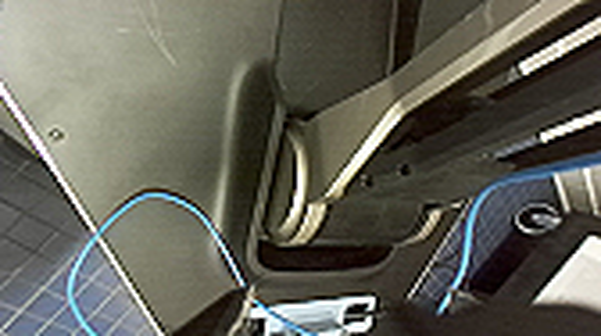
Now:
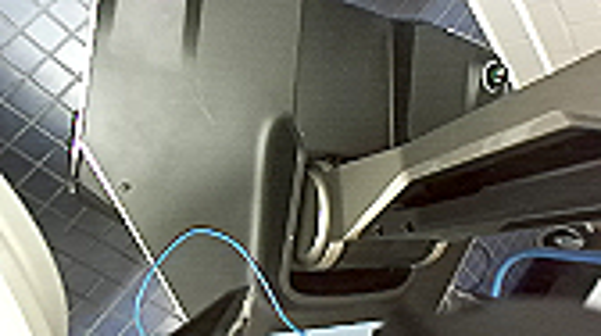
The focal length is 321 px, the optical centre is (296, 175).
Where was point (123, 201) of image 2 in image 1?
[53, 154]
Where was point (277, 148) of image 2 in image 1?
[252, 101]
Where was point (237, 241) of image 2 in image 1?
[198, 208]
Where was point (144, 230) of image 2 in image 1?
[83, 193]
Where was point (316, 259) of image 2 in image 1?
[290, 233]
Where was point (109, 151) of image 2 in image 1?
[30, 88]
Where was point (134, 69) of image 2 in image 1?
out of view
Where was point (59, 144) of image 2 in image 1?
out of view
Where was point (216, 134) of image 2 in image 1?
[177, 77]
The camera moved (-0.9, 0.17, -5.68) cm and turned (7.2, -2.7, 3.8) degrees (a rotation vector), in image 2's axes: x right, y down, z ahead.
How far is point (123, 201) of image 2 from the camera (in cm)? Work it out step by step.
Match in image 1: (53, 154)
Lens distortion: small
With the camera's turn undone = (53, 154) rotated by (-7.2, 2.7, -3.8) degrees = (76, 210)
Parallax in x = 76 - 123 = -47 px
Pixels from centre = 76 - 296 = -220 px
Depth = (focal length × move right - pixels from centre × move ahead) / parallax = (321 × (-0.9) - (-220) × (-5.68)) / (-47) = (-288.9 - 1249.6) / (-47) = -1538.5 / (-47) = 32.7 cm
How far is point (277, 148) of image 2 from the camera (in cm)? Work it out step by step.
Match in image 1: (252, 101)
Lens distortion: small
With the camera's turn undone = (252, 101) rotated by (-7.2, 2.7, -3.8) degrees = (265, 145)
Parallax in x = 265 - 277 = -12 px
Pixels from centre = 265 - 296 = -31 px
Depth = (focal length × move right - pixels from centre × move ahead) / parallax = (321 × (-0.9) - (-31) × (-5.68)) / (-12) = (-288.9 - 176.08) / (-12) = -464.98 / (-12) = 38.7 cm
